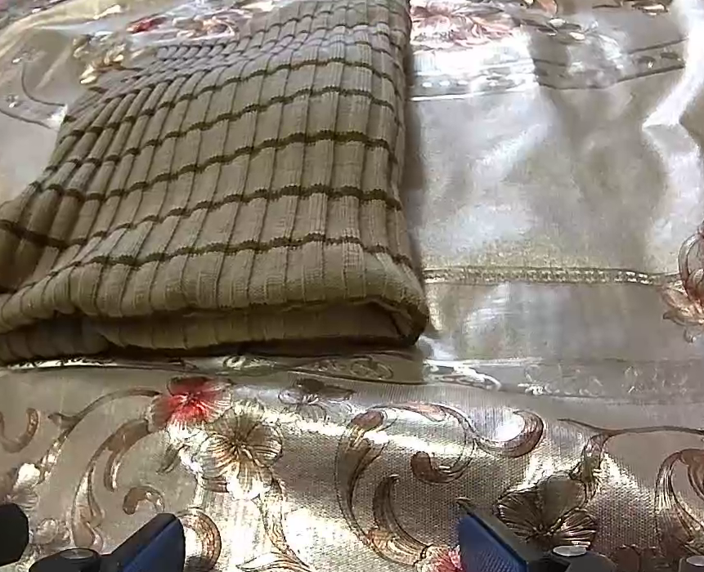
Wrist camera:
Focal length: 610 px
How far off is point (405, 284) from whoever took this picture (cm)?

20.3 cm.

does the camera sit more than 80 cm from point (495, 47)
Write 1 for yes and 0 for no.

0

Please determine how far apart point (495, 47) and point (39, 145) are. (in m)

0.325 m.

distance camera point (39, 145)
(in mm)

399 mm.

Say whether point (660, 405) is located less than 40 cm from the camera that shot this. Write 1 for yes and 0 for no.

1

